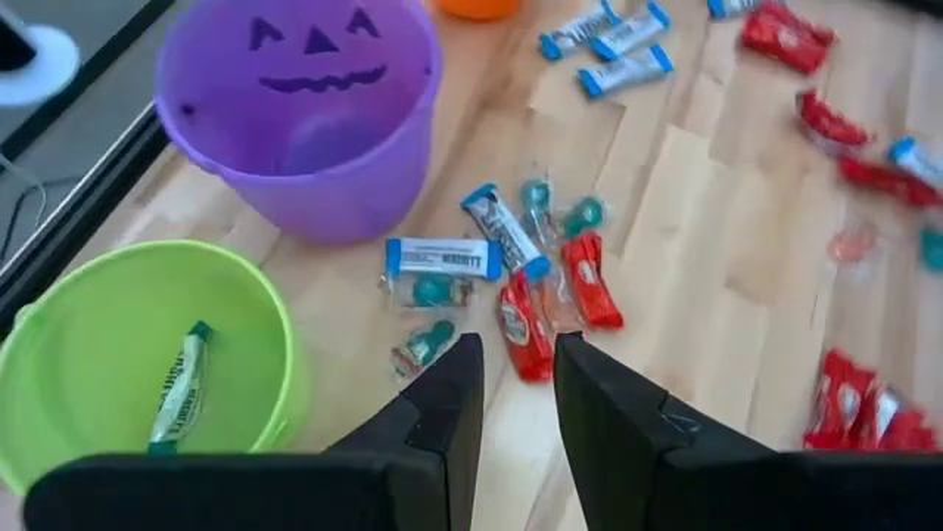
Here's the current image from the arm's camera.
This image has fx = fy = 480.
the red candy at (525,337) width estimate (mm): 29
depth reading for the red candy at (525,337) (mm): 363
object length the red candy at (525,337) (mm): 76
